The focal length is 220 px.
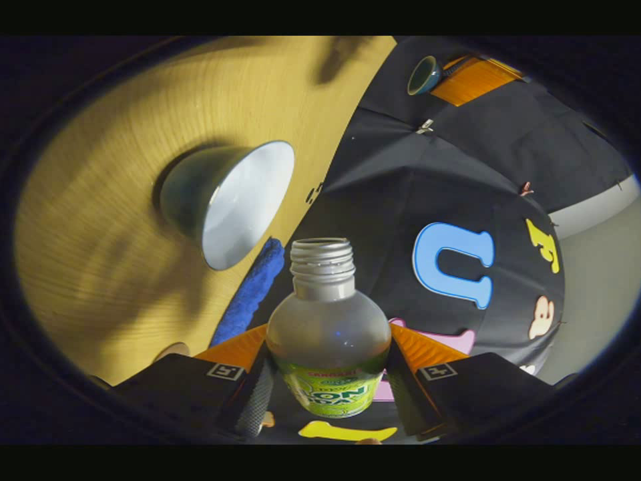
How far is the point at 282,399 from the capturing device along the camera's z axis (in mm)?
389

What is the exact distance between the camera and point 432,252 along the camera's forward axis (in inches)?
21.07

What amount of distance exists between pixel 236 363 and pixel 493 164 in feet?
2.561

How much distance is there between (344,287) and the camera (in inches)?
3.67

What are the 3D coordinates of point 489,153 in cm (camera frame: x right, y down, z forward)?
(53.3, -32.6, 46.2)

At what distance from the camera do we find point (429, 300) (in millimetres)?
534

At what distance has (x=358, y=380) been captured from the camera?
3.43 inches

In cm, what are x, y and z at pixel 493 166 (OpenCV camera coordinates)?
(54.2, -27.4, 46.7)

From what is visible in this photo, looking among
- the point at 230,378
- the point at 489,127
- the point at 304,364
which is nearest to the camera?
the point at 230,378

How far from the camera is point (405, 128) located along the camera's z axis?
1.799 ft

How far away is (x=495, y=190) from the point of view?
1.580ft

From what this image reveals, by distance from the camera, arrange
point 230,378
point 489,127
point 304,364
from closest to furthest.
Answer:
point 230,378, point 304,364, point 489,127

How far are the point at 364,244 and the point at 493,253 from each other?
1.384ft

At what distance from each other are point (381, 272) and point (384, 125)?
525 mm

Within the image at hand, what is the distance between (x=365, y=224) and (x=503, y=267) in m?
0.492

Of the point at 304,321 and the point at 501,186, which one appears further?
the point at 501,186

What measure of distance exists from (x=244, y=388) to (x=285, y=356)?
3.1cm

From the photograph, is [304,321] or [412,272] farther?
[412,272]

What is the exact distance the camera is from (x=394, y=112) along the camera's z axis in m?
0.539

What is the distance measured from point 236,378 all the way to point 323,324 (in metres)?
0.047

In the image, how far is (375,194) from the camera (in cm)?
59.7

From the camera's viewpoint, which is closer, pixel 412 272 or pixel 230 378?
pixel 230 378

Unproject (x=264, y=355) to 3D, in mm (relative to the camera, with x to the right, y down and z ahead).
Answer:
(-30, 67, 92)
